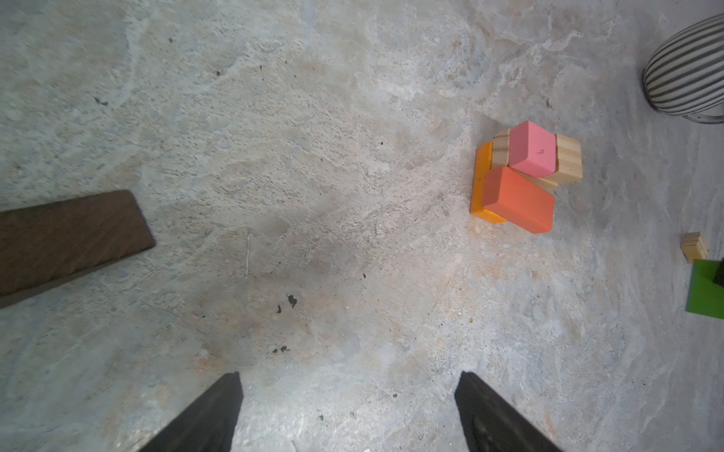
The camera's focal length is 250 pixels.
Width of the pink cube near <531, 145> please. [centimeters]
Approx. 3.5 centimeters.
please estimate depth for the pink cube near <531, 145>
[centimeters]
Approx. 18.3 centimeters.
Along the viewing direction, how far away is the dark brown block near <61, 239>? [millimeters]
Approx. 108 millimeters.
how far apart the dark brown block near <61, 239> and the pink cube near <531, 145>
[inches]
Approx. 10.7 inches.
